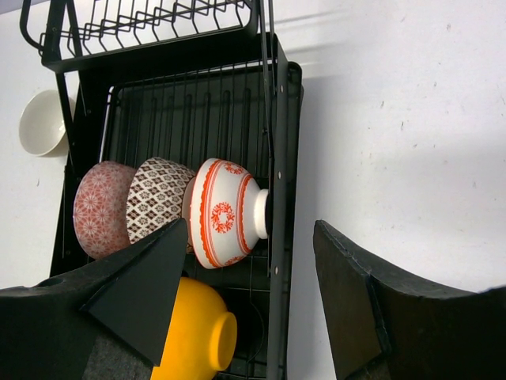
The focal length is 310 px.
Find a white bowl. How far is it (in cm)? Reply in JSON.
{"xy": [43, 138], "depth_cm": 53.2}
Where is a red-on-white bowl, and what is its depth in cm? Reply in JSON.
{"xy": [227, 213], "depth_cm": 27.6}
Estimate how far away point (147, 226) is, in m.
0.292
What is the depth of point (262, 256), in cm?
37.2
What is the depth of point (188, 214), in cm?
29.3
